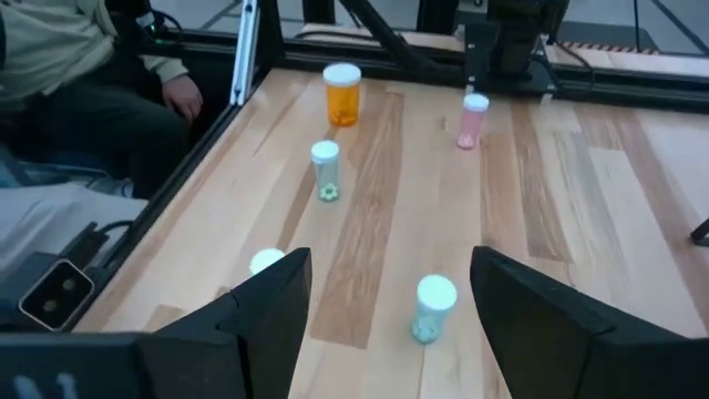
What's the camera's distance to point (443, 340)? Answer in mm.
It's about 279 mm away.
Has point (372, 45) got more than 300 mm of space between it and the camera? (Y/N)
Y
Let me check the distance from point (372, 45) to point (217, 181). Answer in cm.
The distance is about 34.7 cm.
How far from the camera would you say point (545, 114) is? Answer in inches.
19.3 in from the camera.
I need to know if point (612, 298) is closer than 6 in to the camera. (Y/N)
N
